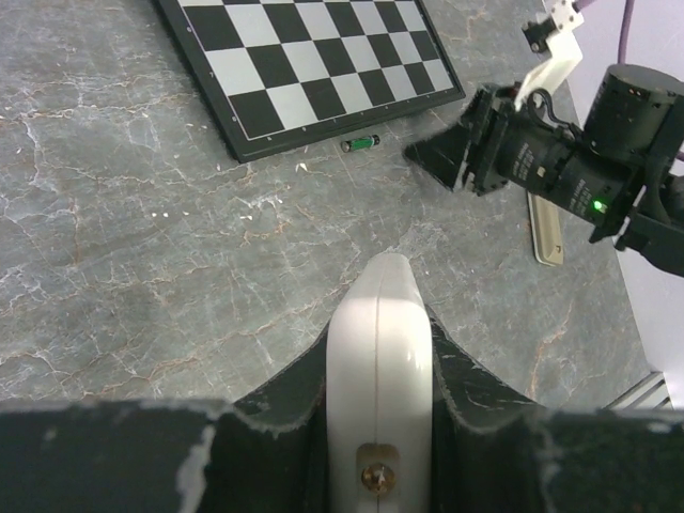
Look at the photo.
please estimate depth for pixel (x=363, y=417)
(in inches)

about 2.7 in

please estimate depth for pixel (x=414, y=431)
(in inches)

about 2.7 in

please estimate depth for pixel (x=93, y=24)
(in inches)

about 13.0 in

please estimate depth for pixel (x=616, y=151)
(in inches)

about 12.6 in

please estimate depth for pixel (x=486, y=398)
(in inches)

about 3.1 in

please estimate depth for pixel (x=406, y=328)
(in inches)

about 2.7 in

